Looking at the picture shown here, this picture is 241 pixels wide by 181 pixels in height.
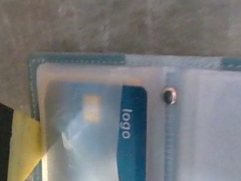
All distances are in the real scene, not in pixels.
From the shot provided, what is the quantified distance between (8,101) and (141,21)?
0.304 ft

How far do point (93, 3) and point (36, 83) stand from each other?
5.2 centimetres

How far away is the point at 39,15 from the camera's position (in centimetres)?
17.2

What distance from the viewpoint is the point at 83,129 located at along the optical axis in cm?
14.3

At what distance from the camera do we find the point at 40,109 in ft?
0.527

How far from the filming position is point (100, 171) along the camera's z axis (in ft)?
0.461

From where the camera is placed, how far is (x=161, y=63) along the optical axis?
0.139 metres

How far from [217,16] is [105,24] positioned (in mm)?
50

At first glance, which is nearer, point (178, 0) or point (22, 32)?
point (178, 0)

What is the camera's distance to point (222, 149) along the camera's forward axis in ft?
0.414

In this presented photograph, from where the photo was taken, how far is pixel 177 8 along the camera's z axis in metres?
0.133

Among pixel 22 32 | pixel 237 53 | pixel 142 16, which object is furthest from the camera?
pixel 22 32

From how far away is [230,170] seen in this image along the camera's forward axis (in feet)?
0.409

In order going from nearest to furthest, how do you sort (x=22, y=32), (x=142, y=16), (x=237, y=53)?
1. (x=237, y=53)
2. (x=142, y=16)
3. (x=22, y=32)

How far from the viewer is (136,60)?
0.145 metres

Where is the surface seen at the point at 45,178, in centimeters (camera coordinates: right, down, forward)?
(-3.6, 4.3, 16.6)

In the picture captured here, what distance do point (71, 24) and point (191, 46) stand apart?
0.060m

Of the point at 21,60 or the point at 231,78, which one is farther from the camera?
the point at 21,60

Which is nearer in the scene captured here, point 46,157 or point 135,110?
point 135,110

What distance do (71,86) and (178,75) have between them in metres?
0.045

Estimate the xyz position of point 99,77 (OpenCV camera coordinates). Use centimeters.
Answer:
(-0.8, -0.5, 13.9)

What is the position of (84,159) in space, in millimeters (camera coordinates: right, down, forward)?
(-15, 29, 145)
